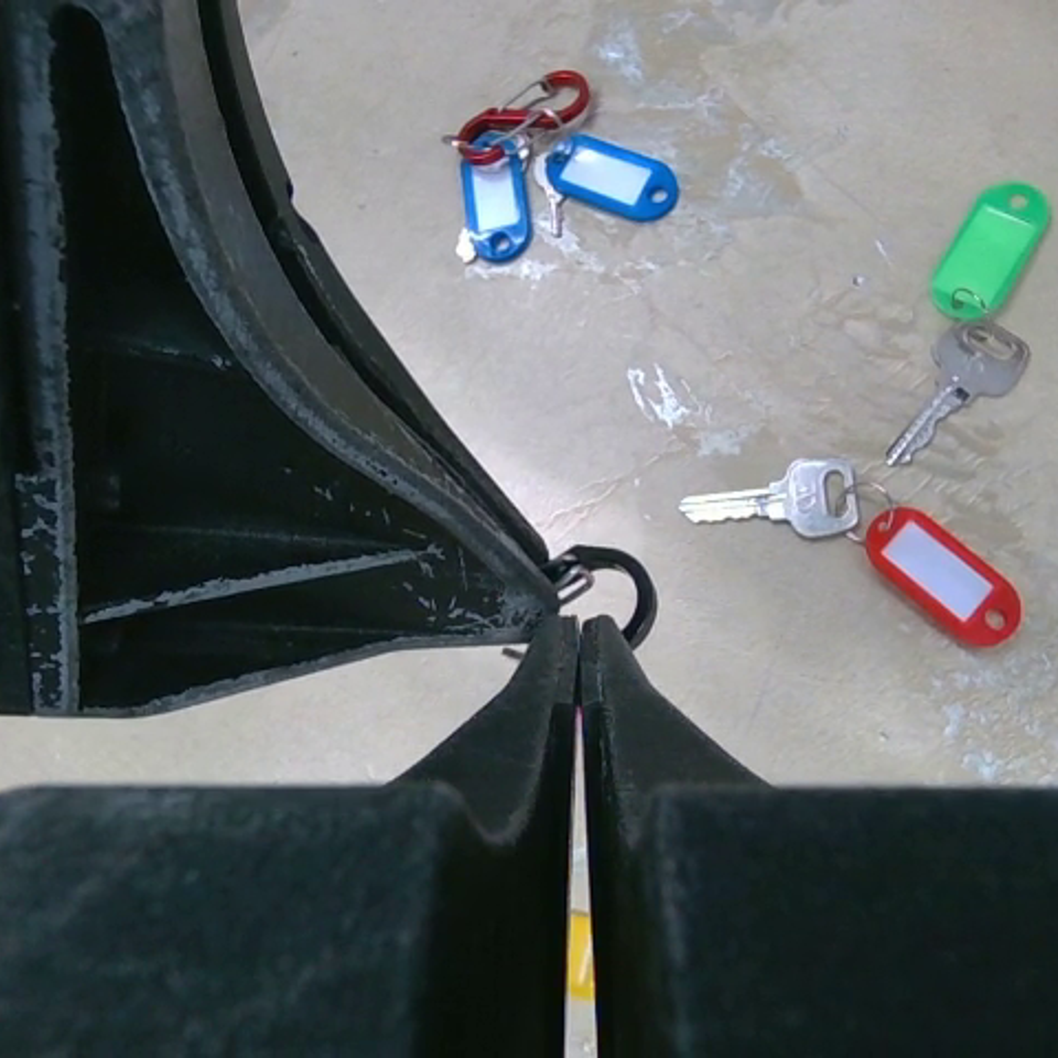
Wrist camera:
### Between the green-tag key located at [995, 243] and the red clip located at [510, 120], which is at greater depth?
red clip

### Could you tell me the width of the blue tag located at [594, 170] in inches? No need to be exact. Number only.
1

### What's farther from the viewpoint: the blue tag located at [594, 170] or the red-tag key located at [911, 549]?
blue tag

### Let me know the length of the red-tag key located at [911, 549]. Use inches. No need to be exact. Number only.
2

### Can you tell whether the green-tag key located at [995, 243] is broader than 0.43 inches?
yes

